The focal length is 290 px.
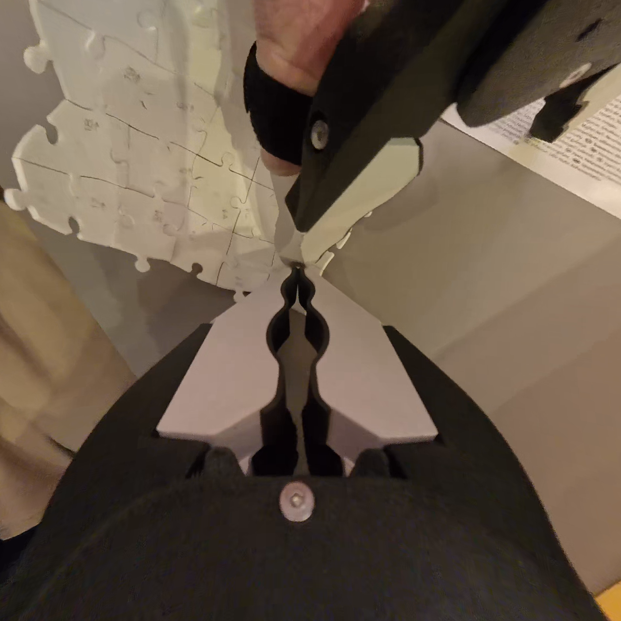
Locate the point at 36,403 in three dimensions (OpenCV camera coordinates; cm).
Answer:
(-15.6, 5.2, 16.1)

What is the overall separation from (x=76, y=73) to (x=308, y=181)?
0.252 feet

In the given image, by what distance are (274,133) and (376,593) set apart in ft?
0.337

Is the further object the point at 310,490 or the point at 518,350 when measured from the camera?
the point at 518,350

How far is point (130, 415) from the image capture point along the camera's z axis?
0.066 meters

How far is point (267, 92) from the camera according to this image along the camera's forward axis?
0.076 m

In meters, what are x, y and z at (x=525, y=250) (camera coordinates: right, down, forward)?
(0.110, -0.032, 0.157)

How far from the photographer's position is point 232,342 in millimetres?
87

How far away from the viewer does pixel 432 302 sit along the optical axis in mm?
156

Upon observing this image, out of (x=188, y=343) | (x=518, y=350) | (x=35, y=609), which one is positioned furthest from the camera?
(x=518, y=350)

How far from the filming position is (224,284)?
0.150 m

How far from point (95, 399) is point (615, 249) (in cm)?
29.3

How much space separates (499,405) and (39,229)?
0.265 meters

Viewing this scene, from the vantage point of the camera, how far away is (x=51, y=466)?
0.168m

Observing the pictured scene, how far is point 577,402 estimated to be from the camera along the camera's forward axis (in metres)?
0.152

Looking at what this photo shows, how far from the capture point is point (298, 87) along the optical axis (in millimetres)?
72

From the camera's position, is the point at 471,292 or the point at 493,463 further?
the point at 471,292

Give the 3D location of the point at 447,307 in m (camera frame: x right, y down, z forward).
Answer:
(0.070, -0.002, 0.155)

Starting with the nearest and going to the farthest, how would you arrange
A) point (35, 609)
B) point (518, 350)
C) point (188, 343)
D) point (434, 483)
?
point (35, 609) → point (434, 483) → point (188, 343) → point (518, 350)

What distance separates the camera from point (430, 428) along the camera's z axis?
0.223 feet

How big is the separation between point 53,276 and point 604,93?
28.1cm

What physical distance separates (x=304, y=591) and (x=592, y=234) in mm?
201
